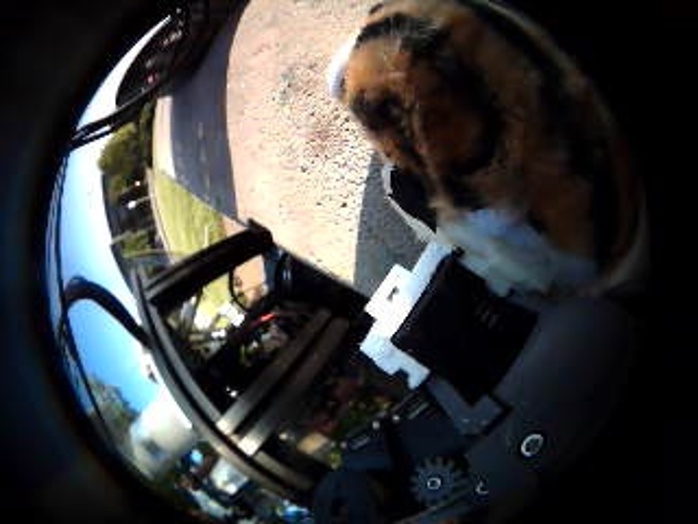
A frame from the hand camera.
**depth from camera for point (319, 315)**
8.4 inches

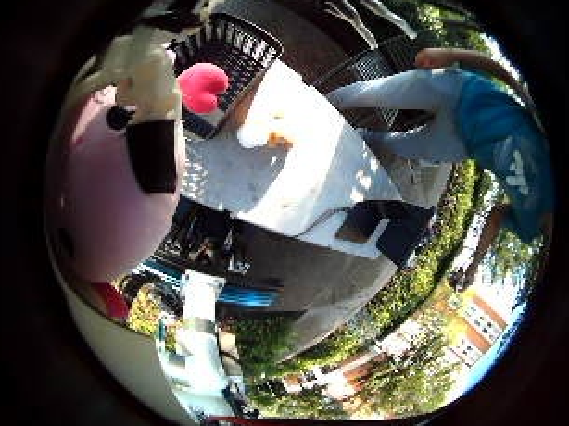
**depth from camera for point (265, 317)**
75.2 inches

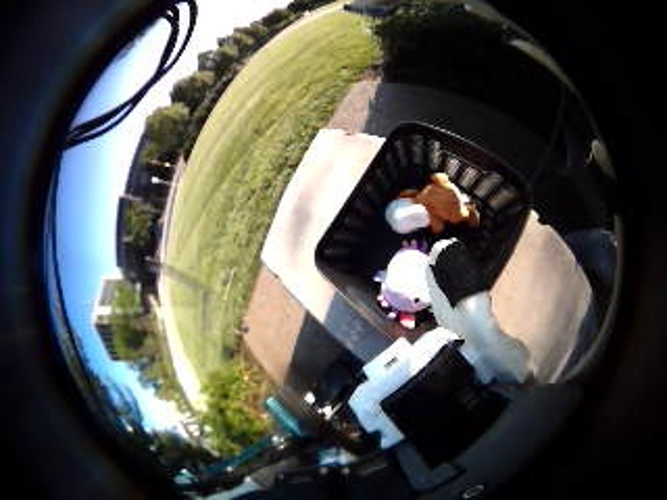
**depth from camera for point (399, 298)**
10.8 inches

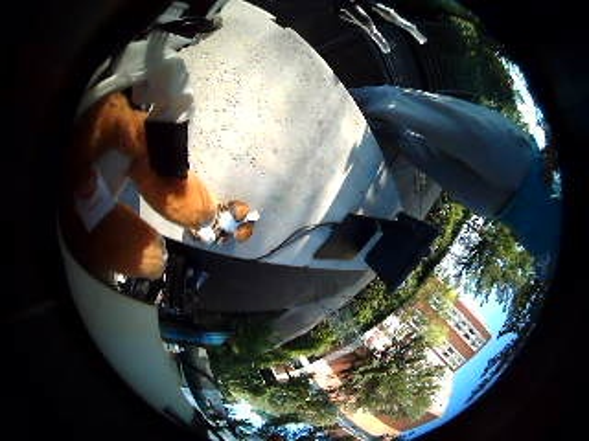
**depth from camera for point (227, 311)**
52.4 inches

